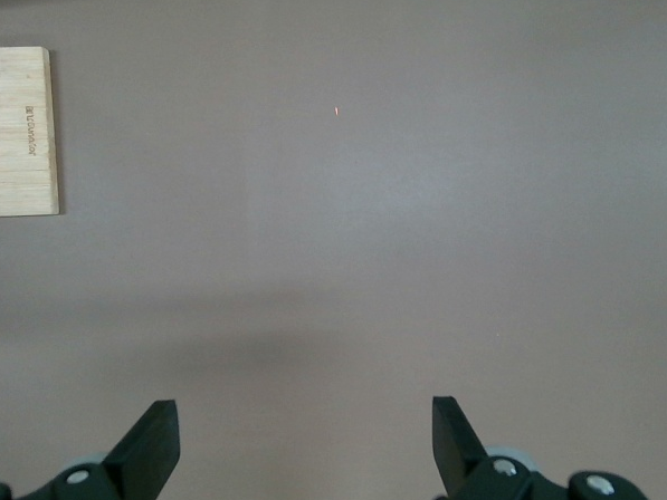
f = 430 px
The distance between the camera and the spot at pixel (99, 335) comes out to 64.5 centimeters.
The scene depth at the spot at pixel (486, 41) is 62.6 centimeters.
The distance between the camera and the spot at pixel (640, 113) comes out to 63.4 centimeters.
The spot at pixel (99, 335) and the spot at pixel (93, 247) sit about 13.3 centimeters from each other.
The distance from the camera to the spot at pixel (93, 247) is 63.7 centimeters.
The distance from the spot at pixel (552, 36) to the spot at pixel (96, 227) is 72.7 centimeters.
Relative to the camera, the spot at pixel (235, 336) sits at a depth of 64.8 centimeters.
